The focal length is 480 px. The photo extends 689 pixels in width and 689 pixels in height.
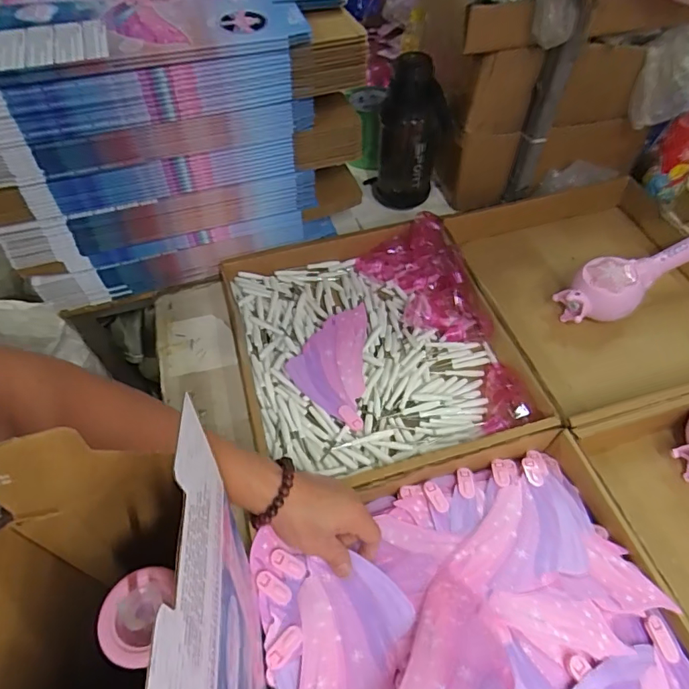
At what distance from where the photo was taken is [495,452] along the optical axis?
21.10 inches

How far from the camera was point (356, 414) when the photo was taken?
578 mm

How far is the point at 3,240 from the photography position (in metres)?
0.610

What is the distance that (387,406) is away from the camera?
2.001ft

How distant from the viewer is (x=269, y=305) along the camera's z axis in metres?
0.692

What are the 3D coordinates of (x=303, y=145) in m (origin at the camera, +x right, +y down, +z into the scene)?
(-0.056, -0.270, 0.647)

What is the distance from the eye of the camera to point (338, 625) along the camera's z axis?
420 mm

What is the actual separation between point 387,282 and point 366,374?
178 millimetres

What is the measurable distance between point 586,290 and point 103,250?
66.5cm

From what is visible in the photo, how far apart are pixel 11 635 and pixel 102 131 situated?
53.0 centimetres

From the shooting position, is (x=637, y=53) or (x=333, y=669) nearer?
(x=333, y=669)

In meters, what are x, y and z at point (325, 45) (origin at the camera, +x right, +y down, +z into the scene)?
(-0.023, -0.355, 0.565)

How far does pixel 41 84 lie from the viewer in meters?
0.495

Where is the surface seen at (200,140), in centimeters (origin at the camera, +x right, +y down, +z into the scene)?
(-18.0, -25.6, 59.8)

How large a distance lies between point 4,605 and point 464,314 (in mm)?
600

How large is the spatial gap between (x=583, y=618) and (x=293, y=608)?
10.05 inches

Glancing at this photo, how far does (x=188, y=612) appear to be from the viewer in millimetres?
162

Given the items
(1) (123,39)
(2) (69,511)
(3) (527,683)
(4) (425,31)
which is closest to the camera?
(2) (69,511)

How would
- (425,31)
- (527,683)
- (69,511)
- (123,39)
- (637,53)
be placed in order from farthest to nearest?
1. (425,31)
2. (637,53)
3. (123,39)
4. (527,683)
5. (69,511)

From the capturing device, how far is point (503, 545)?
1.534 ft

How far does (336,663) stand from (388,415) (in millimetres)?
279

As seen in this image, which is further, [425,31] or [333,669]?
[425,31]

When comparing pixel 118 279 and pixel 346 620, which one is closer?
pixel 346 620
